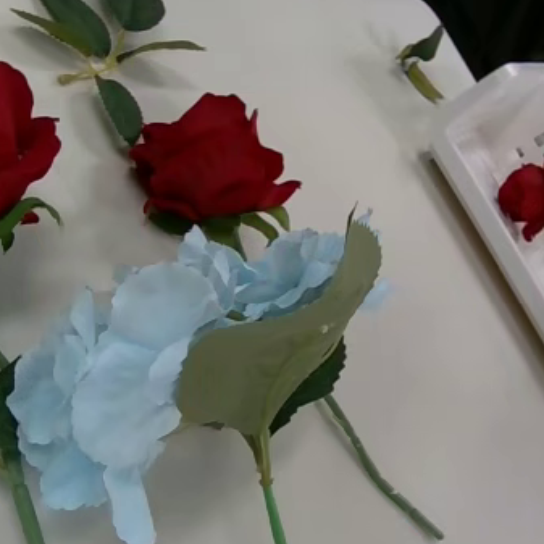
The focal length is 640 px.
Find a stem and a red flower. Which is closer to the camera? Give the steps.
Stem: at (367, 462), depth ≈ 38.5 cm
Red flower: at (213, 159), depth ≈ 31.8 cm
Compare the depths: 31.8 < 38.5
Answer: red flower
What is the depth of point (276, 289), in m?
0.276
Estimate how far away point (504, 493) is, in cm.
50.1
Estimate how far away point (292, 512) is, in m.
0.328
